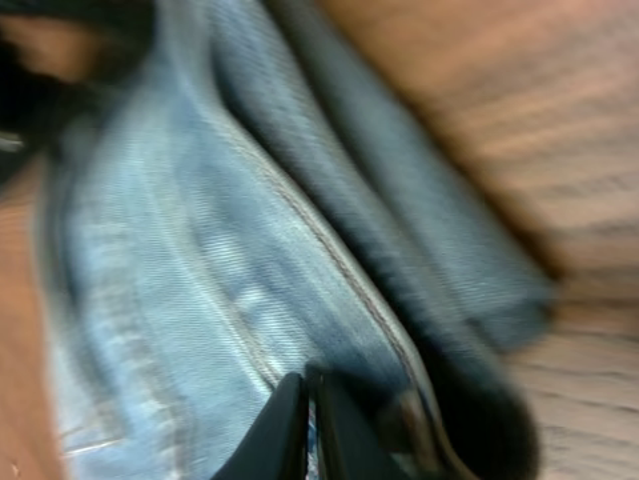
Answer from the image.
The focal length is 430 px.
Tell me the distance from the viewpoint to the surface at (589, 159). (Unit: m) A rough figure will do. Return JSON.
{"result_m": 0.09}
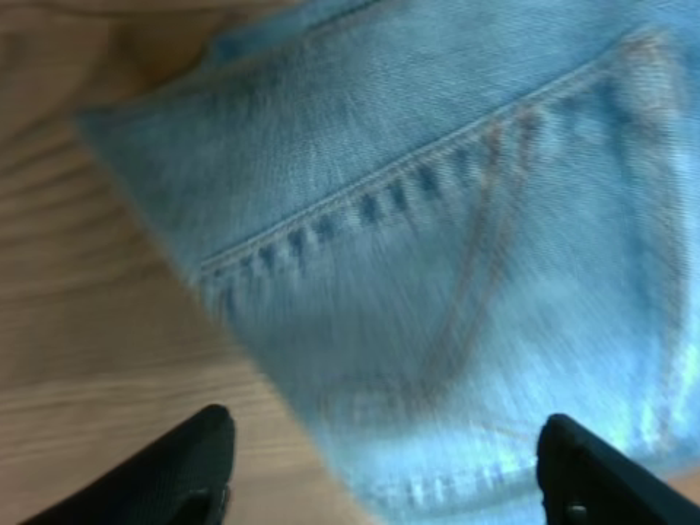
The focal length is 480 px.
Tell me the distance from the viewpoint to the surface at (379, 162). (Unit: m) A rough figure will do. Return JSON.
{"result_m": 0.17}
